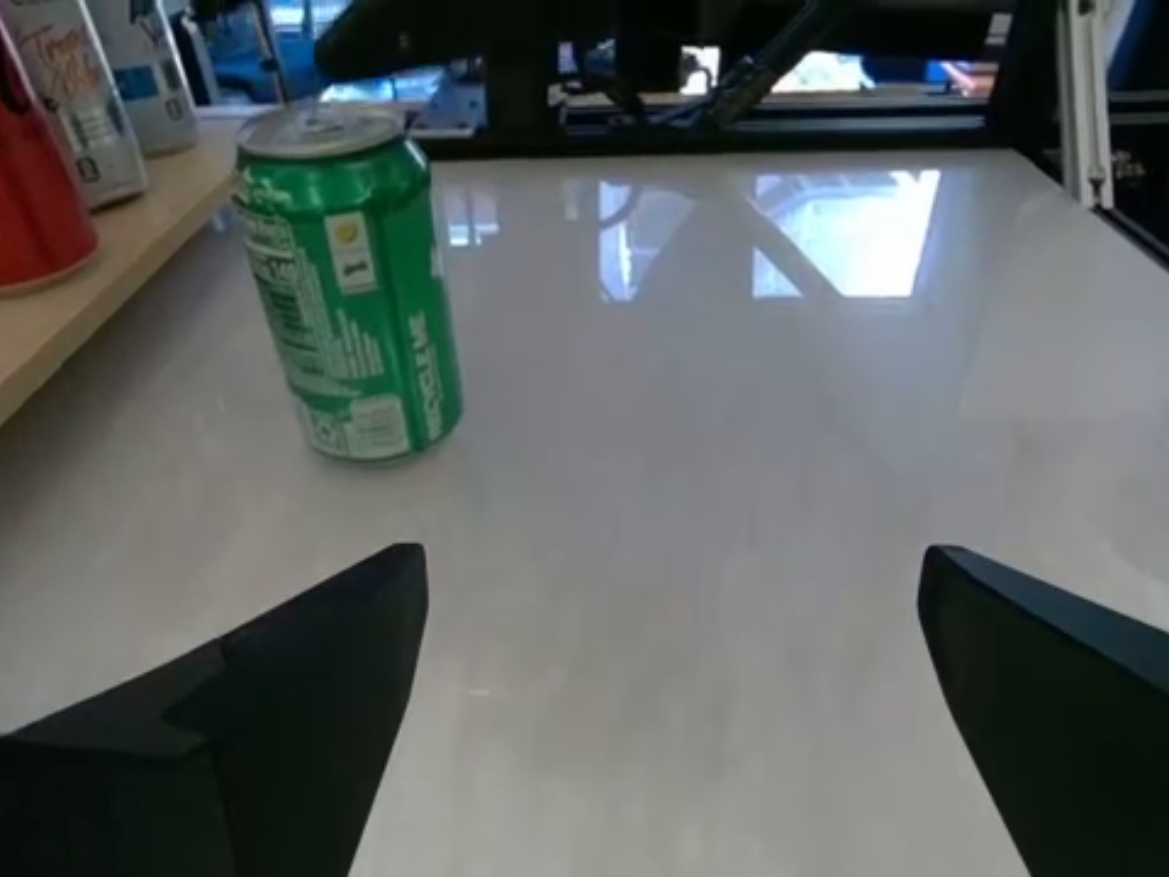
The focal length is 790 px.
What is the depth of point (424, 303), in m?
0.27
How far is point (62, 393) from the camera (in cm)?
35.1
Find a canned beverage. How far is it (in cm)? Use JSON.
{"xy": [332, 196], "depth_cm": 23.5}
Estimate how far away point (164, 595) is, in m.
0.26
